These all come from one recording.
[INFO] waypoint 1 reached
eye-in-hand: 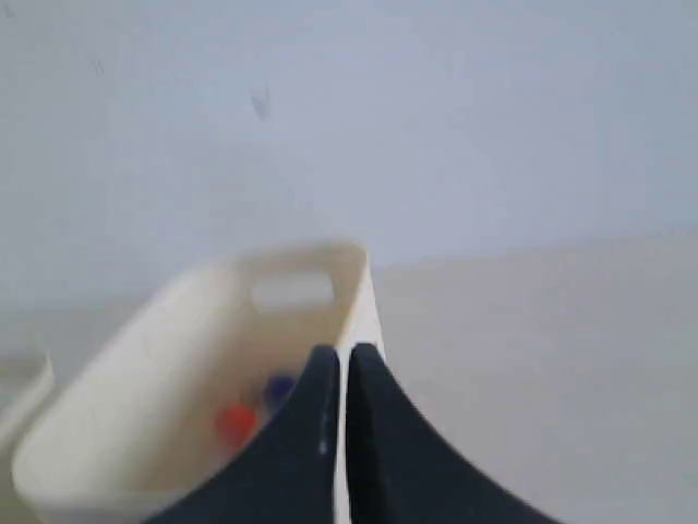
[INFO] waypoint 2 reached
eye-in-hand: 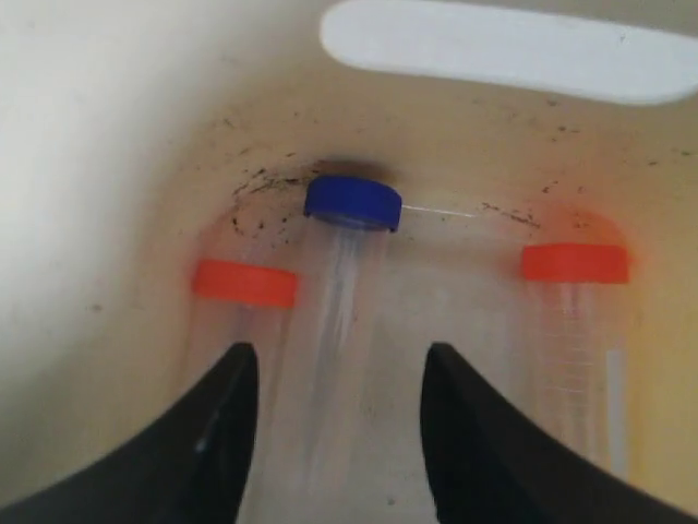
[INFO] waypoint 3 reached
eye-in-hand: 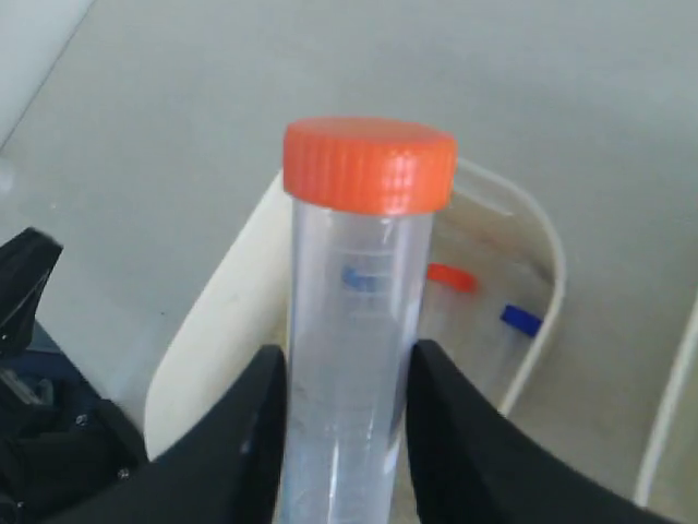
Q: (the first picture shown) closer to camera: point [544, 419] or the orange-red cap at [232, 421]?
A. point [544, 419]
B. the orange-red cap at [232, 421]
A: A.
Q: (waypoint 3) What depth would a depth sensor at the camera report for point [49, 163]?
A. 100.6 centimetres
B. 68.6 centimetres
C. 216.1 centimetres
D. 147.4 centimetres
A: B.
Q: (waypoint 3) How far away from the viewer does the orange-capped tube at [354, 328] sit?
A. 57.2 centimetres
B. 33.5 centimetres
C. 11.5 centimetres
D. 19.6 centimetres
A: C.
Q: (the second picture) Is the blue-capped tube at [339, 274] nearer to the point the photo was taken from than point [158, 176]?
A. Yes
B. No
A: B.
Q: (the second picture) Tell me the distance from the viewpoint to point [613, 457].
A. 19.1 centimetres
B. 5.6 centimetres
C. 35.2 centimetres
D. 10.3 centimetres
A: A.
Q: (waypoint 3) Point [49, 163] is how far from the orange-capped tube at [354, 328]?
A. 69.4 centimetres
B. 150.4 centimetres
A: A.
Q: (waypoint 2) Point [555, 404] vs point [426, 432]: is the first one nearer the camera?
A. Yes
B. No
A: B.
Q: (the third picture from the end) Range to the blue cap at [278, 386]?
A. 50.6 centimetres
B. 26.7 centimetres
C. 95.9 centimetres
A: A.
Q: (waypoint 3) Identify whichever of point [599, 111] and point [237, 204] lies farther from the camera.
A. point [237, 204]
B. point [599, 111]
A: A.
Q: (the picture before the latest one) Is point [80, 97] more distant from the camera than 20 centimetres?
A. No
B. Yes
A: A.
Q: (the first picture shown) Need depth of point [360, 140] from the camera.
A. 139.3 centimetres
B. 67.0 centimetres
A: B.
